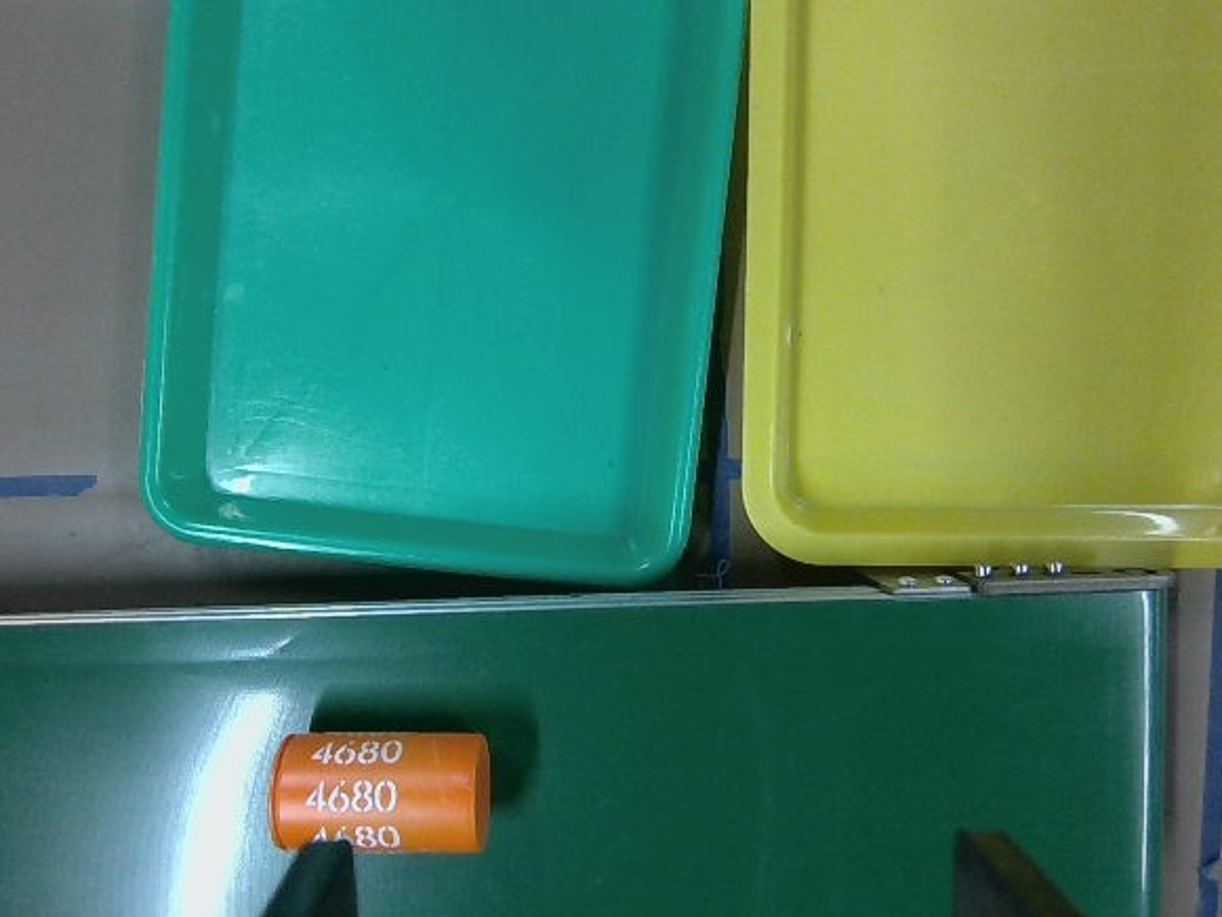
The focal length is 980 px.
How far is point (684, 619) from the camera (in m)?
0.398
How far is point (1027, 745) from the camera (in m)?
0.397
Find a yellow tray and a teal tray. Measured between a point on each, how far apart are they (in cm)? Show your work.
Yellow tray: pixel (993, 377), depth ≈ 45.1 cm
Teal tray: pixel (436, 230), depth ≈ 45.5 cm
Gap in the image plane ≈ 26.6 cm
Depth gap = 45.5 - 45.1 = 0.4 cm
Total distance = sqrt(gap in the image plane^2 + depth gap^2) = sqrt(26.6^2 + 0.4^2) = 26.6 cm
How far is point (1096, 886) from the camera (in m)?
0.400
